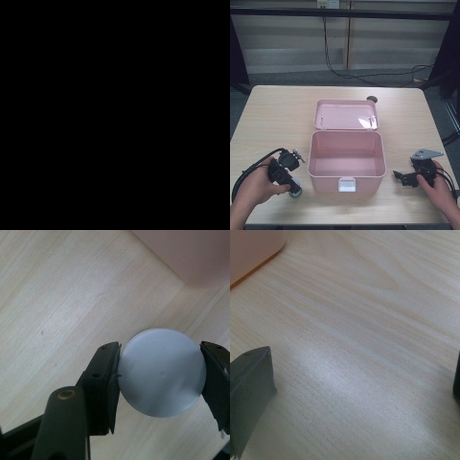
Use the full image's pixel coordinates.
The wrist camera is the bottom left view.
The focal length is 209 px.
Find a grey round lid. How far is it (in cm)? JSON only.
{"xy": [162, 372], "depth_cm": 9.3}
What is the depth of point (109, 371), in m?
0.081
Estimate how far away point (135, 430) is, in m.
0.160
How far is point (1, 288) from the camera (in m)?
0.139
